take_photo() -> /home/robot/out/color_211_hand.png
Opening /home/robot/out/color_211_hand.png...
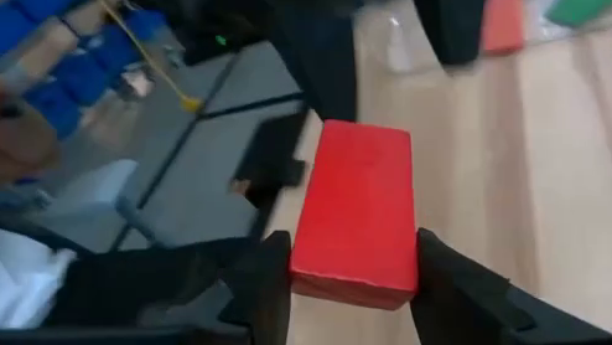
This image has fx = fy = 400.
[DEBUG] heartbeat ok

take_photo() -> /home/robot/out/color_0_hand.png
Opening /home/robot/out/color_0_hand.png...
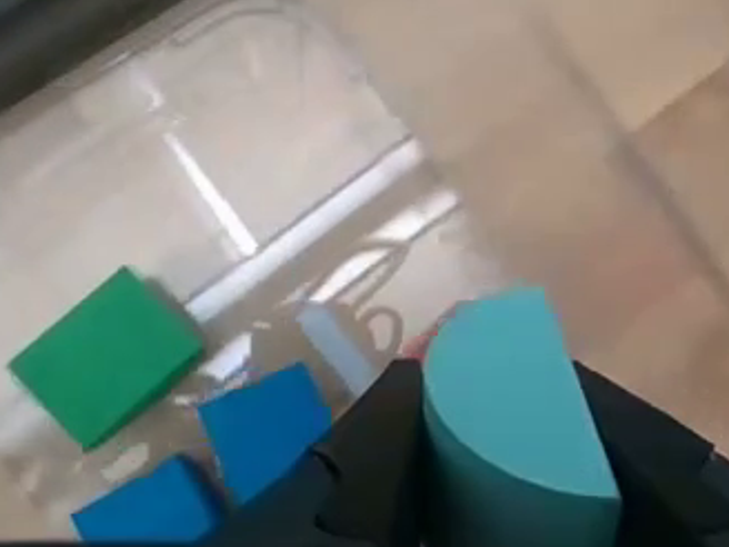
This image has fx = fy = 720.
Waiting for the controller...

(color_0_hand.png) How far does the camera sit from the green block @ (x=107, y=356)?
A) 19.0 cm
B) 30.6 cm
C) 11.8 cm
A
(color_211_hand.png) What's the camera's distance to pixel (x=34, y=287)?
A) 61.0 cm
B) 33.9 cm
A
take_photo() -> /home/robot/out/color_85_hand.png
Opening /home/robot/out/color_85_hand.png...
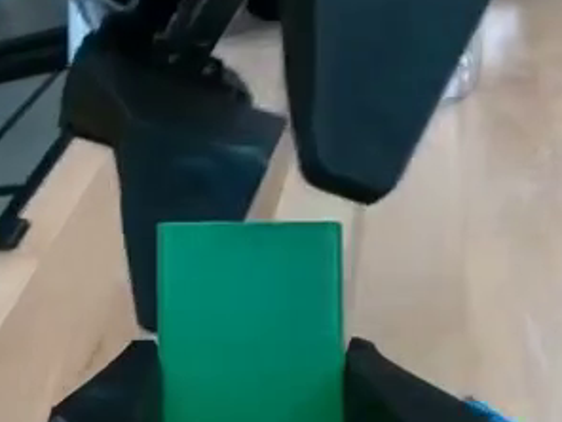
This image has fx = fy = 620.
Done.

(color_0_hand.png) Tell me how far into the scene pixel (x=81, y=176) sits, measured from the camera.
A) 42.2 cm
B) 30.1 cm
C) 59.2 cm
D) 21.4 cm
D
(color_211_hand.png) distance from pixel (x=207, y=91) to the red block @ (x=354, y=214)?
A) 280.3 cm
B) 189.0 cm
A
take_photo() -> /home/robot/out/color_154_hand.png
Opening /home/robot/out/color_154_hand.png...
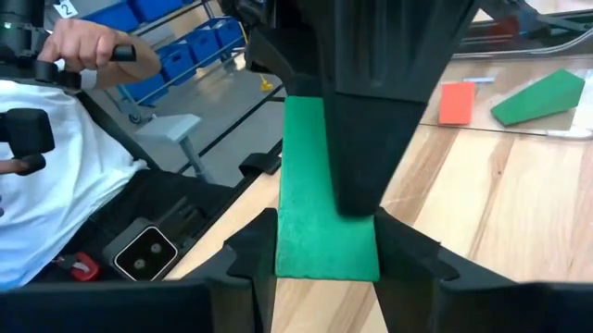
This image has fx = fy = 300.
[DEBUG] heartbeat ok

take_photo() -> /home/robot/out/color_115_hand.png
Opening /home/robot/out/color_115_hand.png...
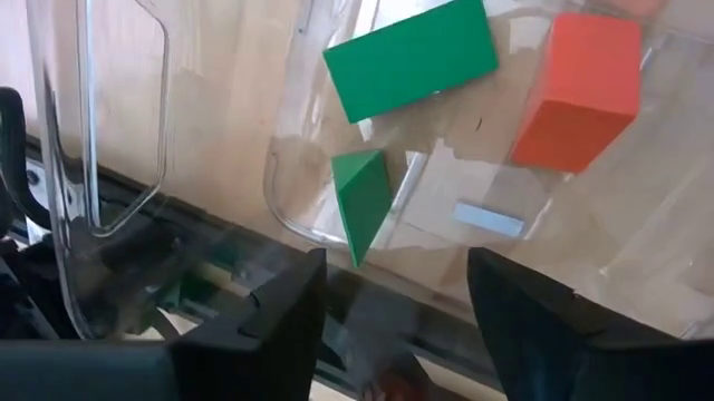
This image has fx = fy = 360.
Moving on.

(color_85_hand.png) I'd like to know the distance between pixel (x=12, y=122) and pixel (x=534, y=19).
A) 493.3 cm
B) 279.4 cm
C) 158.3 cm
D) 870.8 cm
B
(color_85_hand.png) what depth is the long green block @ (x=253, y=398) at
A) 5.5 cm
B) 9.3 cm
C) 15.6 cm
B
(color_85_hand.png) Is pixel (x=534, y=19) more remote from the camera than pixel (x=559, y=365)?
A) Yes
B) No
A
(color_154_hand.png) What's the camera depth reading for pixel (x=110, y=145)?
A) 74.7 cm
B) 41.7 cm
A
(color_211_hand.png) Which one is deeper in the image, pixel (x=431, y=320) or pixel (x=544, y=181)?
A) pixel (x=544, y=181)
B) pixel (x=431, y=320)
A
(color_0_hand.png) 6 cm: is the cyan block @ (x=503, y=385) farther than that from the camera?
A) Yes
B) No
A
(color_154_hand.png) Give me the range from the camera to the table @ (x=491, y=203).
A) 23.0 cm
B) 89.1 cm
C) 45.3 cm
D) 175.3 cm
A
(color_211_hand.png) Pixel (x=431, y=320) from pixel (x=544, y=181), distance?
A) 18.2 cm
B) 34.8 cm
A
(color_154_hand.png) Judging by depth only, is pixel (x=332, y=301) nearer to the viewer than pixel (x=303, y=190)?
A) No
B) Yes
A
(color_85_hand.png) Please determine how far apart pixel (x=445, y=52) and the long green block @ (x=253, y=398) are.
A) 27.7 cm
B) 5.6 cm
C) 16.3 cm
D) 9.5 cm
B
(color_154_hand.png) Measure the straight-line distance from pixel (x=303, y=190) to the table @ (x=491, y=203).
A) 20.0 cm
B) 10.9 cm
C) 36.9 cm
A
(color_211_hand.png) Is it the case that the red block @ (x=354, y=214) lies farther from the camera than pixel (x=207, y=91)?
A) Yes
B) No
B
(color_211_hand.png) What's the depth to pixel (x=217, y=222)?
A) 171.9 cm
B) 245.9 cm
A
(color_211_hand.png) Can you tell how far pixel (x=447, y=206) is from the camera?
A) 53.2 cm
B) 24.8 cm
B
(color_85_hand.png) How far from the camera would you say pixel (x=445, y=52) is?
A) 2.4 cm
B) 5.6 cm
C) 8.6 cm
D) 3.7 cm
C
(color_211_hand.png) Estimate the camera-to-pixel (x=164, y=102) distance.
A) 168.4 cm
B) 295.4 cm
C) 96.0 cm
B
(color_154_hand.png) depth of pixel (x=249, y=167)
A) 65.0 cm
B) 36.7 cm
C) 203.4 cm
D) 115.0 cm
B
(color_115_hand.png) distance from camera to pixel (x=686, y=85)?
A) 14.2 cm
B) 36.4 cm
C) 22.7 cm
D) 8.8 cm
A
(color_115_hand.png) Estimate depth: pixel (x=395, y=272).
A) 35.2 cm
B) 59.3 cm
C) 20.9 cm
C
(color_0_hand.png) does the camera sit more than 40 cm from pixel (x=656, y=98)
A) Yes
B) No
B
